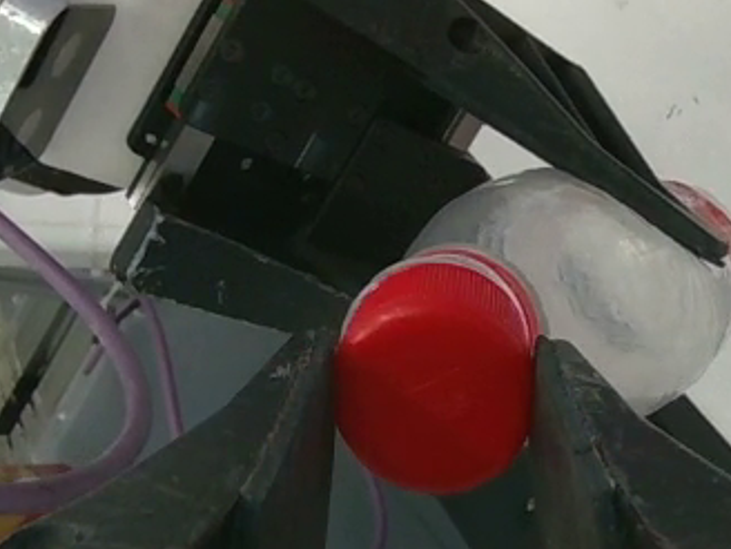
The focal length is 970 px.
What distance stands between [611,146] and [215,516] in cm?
19.5

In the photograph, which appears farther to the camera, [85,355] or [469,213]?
[85,355]

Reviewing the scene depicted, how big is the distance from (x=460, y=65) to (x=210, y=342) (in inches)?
25.63

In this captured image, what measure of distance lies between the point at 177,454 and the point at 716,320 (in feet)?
0.54

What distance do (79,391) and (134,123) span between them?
813mm

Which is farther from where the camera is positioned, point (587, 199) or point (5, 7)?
point (587, 199)

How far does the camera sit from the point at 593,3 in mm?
593

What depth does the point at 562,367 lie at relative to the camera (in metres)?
0.12

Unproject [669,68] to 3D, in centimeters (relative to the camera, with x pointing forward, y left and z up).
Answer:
(54.4, -17.7, 12.0)

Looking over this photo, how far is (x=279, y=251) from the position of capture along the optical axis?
24.6 centimetres

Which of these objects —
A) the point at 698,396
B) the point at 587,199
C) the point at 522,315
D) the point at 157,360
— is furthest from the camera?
the point at 157,360

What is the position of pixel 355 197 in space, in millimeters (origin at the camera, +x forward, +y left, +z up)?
(261, 2, 21)

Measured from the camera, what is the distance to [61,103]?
0.22 m

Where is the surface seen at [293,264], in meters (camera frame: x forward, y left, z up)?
(0.238, 0.017, 0.003)

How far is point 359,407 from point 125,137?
0.397 ft

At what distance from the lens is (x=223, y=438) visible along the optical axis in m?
0.10

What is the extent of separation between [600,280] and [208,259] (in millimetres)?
90

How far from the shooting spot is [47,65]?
0.644ft

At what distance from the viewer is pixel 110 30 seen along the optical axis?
0.716 feet

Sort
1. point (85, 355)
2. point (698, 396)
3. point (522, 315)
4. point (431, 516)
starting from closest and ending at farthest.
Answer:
point (522, 315) < point (698, 396) < point (431, 516) < point (85, 355)

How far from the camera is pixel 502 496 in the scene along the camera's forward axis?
58.8 cm

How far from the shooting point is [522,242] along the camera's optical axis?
209mm

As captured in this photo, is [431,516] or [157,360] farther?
[157,360]
